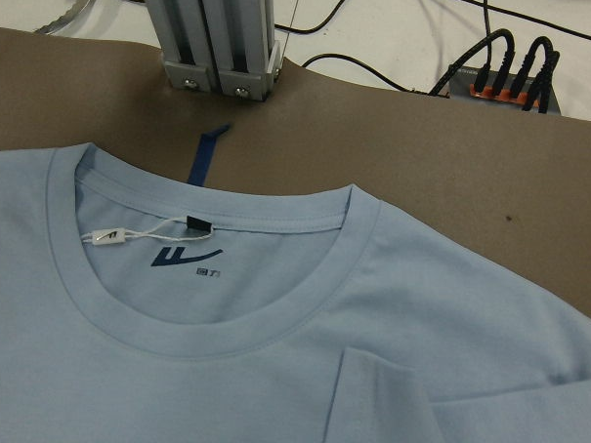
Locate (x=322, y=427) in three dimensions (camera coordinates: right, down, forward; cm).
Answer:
(1.3, 9.9, 21.7)

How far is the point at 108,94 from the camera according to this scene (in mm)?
292

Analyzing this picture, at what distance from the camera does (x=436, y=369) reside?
8.97 inches

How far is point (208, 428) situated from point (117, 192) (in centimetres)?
14.0

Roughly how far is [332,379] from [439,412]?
0.054m

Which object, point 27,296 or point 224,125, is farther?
point 224,125

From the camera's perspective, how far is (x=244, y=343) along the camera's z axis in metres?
0.232

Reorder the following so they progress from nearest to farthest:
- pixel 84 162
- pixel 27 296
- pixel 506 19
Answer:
pixel 27 296 < pixel 84 162 < pixel 506 19

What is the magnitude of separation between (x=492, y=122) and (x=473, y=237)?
3.25 inches

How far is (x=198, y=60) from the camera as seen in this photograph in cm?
26.7

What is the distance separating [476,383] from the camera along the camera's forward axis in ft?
0.739

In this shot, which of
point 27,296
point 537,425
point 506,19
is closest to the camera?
point 537,425

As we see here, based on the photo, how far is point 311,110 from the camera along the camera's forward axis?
289 mm

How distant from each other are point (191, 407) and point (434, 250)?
0.497ft

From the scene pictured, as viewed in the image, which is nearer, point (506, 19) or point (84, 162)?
point (84, 162)

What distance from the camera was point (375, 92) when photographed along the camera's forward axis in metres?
0.297

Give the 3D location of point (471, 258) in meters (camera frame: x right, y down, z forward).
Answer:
(0.098, 0.020, 0.250)

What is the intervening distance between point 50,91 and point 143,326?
17.0cm

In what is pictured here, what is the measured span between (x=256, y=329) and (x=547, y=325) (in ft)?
0.499

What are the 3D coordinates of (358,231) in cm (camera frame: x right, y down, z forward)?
(3.5, 0.6, 25.5)

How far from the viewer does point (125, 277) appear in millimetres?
245

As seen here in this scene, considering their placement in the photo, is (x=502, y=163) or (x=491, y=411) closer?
(x=491, y=411)

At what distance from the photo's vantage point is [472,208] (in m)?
0.266
